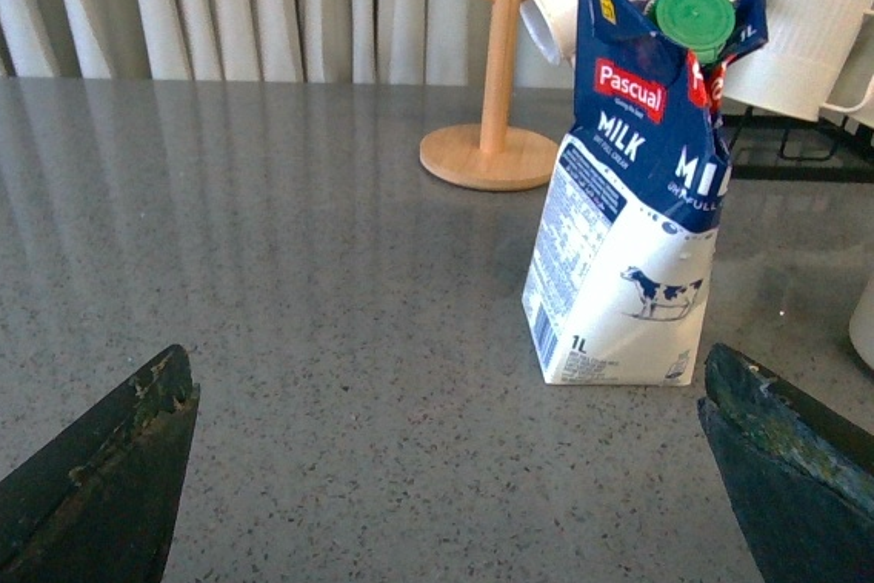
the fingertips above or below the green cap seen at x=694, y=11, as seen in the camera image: below
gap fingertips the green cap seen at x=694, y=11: 20 centimetres
